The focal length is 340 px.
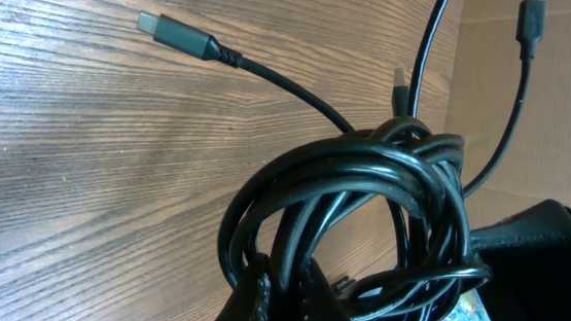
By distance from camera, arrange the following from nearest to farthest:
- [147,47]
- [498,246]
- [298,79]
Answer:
[498,246]
[147,47]
[298,79]

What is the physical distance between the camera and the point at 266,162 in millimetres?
382

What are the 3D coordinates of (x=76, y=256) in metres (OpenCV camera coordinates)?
(-0.157, 0.072, 0.252)

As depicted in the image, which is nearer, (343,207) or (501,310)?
(343,207)

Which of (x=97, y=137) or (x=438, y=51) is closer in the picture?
(x=97, y=137)

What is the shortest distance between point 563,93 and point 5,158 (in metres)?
0.882

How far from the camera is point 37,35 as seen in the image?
0.686 feet

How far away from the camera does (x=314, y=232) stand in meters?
0.092

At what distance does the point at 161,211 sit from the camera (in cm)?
29.7

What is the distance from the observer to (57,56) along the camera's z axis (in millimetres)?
218

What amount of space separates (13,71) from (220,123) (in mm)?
160

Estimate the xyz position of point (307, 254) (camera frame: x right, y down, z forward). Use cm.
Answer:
(0.6, 2.5, 9.1)

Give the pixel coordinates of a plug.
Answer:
(171, 32)

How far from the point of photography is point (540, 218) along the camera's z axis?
178 mm

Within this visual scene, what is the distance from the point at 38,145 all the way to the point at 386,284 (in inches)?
9.05

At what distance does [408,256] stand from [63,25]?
24.7 centimetres

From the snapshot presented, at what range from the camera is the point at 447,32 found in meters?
0.724

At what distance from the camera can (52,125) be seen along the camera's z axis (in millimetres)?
225
